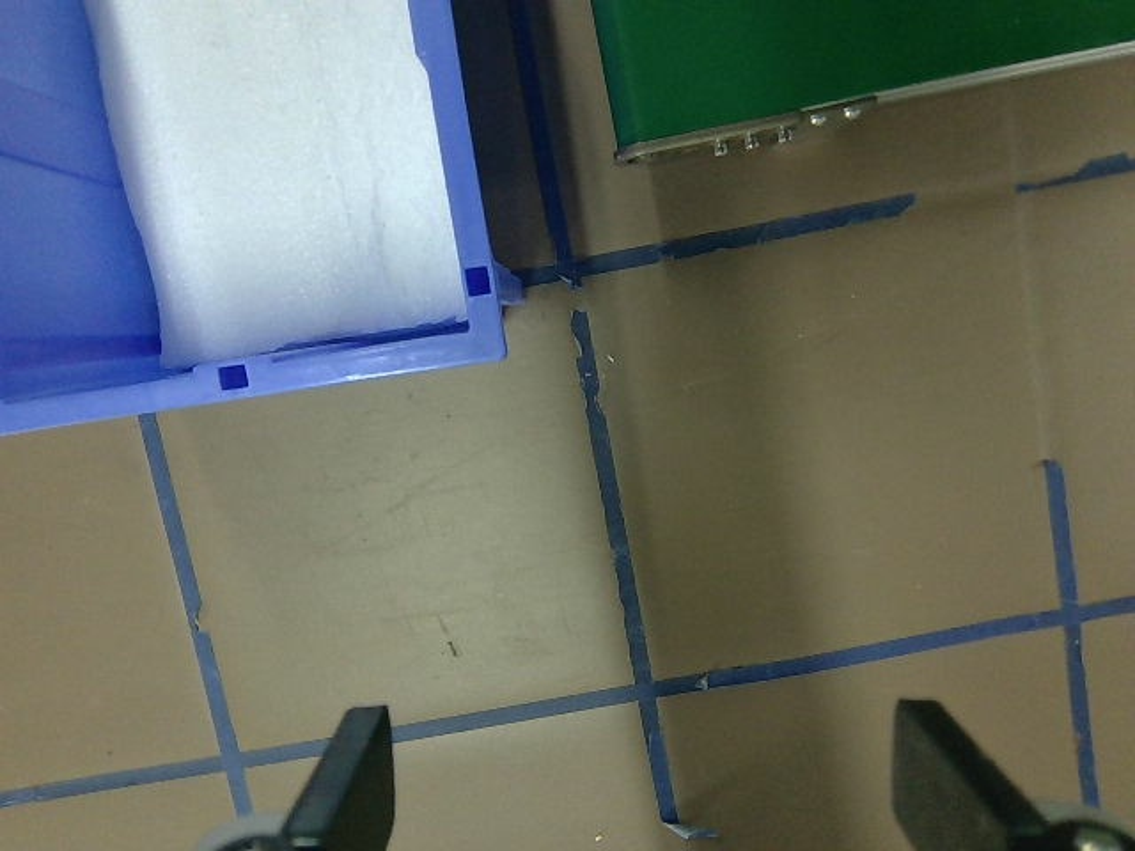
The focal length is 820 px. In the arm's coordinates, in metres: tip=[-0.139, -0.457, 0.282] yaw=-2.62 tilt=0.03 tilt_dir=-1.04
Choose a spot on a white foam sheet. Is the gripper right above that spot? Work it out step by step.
White foam sheet: pixel (273, 128)
Spot straight below the gripper: (599, 487)
Offset right in the picture ≈ -0.155 m
Offset up in the picture ≈ 0.184 m
Picture right, in the arm's axes = (cos(yaw), sin(yaw)) = (cos(-2.62), sin(-2.62)) = (-0.867, -0.498)
Picture up, in the arm's axes = (-sin(yaw), cos(yaw)) = (0.498, -0.867)
Move = offset right × picture right + offset up × picture up = -0.155 × (-0.867, -0.498) + 0.184 × (0.498, -0.867) = (0.226, -0.082) m
Goal = tip + move = (-0.139, -0.457) + (0.226, -0.082) = (0.087, -0.539) m
Length of the move = √(0.226² + (-0.082)²) = 0.240 m
Lined up (within 0.02 m)? 0.240 ≥ 0.02, so no
